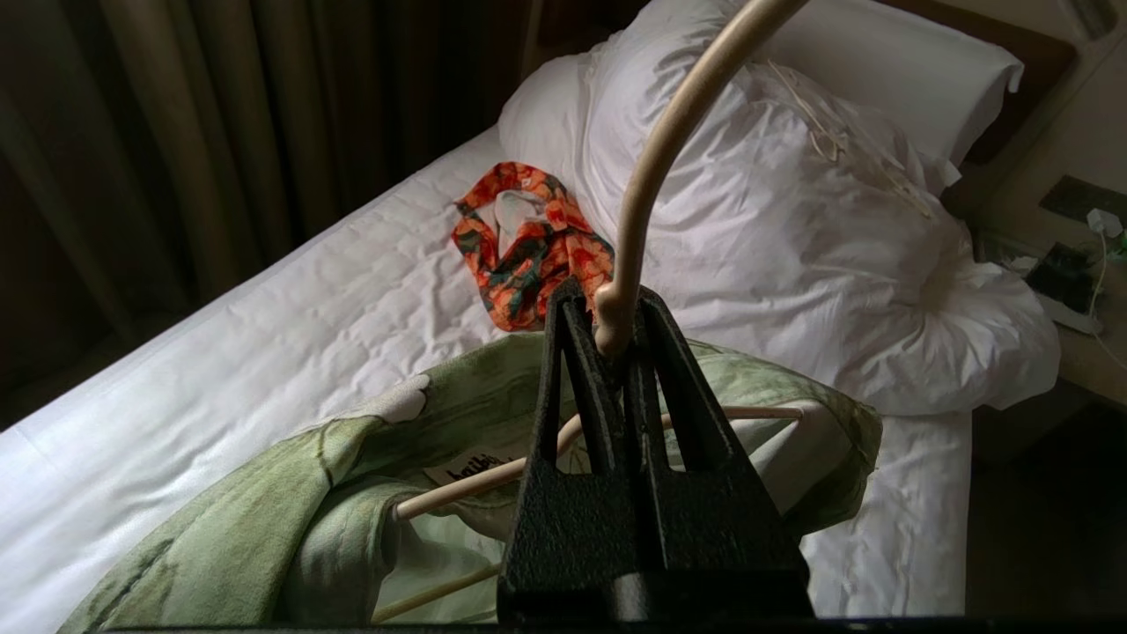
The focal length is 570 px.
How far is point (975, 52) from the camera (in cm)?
106.7
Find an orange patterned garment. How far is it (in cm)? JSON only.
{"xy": [557, 249], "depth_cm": 96.0}
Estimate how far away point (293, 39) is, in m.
1.411
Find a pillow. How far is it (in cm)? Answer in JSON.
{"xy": [812, 269], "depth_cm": 86.8}
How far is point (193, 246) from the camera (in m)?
1.427
